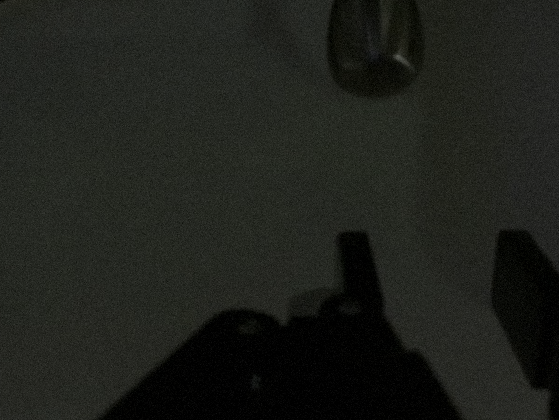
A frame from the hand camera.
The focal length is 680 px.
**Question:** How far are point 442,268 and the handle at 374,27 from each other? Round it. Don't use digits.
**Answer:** sixteen centimetres

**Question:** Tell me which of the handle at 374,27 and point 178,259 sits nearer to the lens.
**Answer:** the handle at 374,27

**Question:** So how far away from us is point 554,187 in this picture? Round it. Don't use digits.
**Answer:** thirty centimetres

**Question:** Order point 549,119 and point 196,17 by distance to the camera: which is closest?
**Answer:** point 549,119

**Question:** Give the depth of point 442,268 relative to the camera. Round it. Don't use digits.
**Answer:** thirty-one centimetres

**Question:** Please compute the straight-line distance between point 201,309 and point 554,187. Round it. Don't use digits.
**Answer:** eighteen centimetres

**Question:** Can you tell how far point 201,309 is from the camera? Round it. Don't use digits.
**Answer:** thirty-five centimetres

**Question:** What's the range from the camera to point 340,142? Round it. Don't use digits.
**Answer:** thirty-three centimetres

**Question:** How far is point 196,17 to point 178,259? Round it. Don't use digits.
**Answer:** thirteen centimetres

